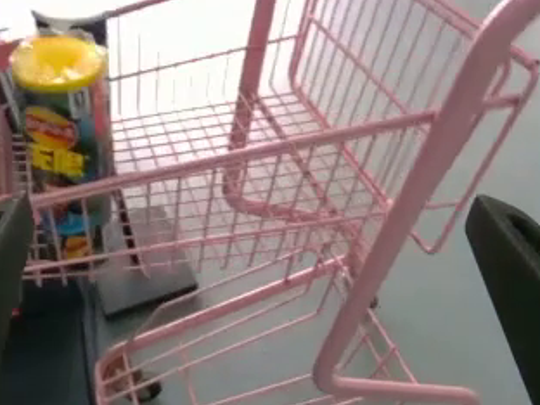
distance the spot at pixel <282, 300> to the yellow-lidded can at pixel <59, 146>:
0.85 metres
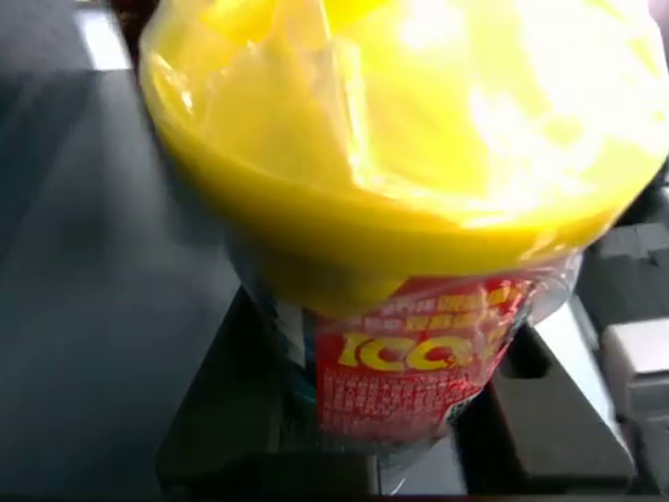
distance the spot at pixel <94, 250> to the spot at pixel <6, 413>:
0.12 metres
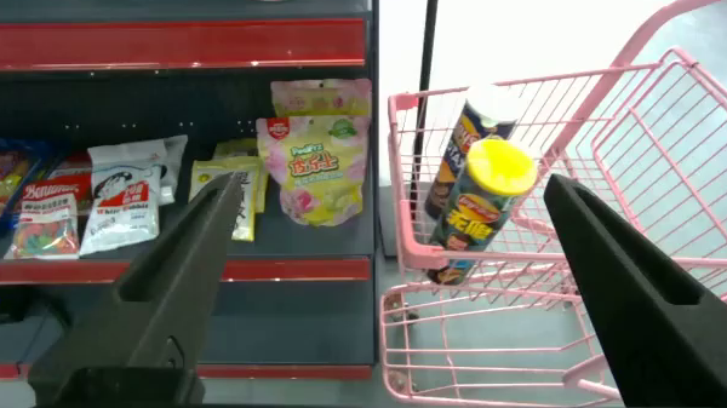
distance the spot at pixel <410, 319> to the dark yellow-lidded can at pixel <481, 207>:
0.74 metres
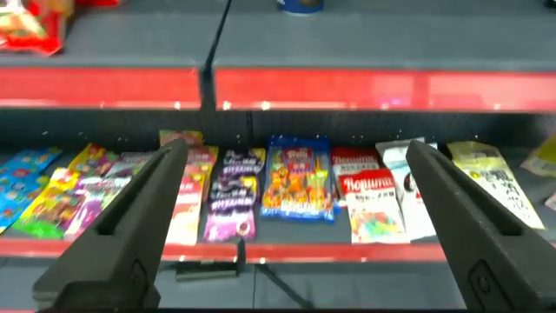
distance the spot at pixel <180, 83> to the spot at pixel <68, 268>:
0.26 metres
